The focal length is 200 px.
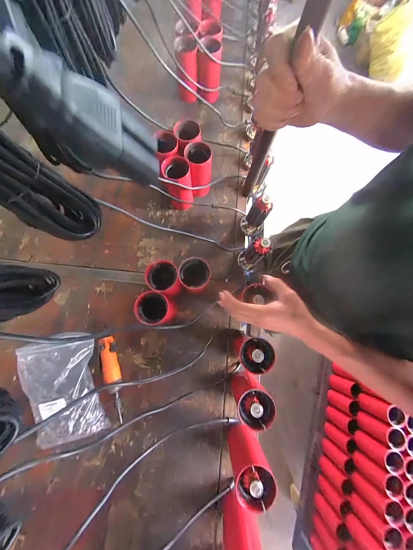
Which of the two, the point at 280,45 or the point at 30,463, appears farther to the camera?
the point at 30,463

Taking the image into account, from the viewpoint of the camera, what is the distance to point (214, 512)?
50.8 cm

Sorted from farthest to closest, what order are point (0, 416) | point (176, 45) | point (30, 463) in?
point (176, 45) → point (30, 463) → point (0, 416)

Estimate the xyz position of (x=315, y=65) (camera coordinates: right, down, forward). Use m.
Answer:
(0.099, -0.189, 0.177)

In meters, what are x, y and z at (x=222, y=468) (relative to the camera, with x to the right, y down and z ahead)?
(0.041, 0.511, 0.517)

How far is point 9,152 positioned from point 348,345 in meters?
0.489

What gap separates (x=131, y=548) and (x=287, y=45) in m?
0.952

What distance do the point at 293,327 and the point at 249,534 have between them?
45.1 cm

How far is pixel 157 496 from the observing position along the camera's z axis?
502 millimetres

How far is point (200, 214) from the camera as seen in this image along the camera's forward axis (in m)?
0.678

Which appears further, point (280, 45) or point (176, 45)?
point (176, 45)

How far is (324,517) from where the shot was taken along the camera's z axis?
2.958 ft

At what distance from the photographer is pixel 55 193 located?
0.732ft

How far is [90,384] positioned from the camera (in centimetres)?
51.1

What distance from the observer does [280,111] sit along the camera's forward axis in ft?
0.757

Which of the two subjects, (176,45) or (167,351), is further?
(176,45)

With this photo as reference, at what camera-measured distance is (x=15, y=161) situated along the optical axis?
178 millimetres

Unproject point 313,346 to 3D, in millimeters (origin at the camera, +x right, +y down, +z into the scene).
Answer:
(189, 127, 345)

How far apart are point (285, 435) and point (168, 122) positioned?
1819 millimetres

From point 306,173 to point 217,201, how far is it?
0.423 meters

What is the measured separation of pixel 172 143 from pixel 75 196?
0.464 metres

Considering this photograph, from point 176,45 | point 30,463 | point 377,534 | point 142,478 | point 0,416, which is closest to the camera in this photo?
point 0,416

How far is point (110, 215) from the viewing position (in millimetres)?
648
